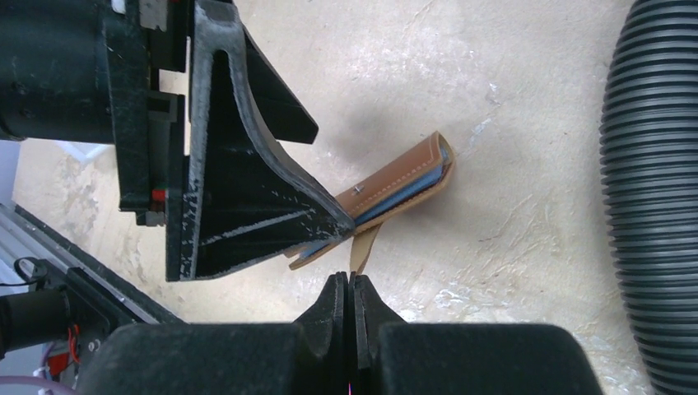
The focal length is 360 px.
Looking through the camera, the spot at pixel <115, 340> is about 3.4 centimeters away.
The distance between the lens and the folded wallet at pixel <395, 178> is 18.5 centimeters.
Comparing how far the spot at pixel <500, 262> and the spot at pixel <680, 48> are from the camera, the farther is the spot at pixel <500, 262>.
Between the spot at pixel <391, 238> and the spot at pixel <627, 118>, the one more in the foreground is the spot at pixel <627, 118>.
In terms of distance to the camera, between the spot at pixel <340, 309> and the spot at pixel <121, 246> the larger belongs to the spot at pixel <121, 246>.
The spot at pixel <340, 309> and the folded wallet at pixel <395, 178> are 10.2 centimeters apart.
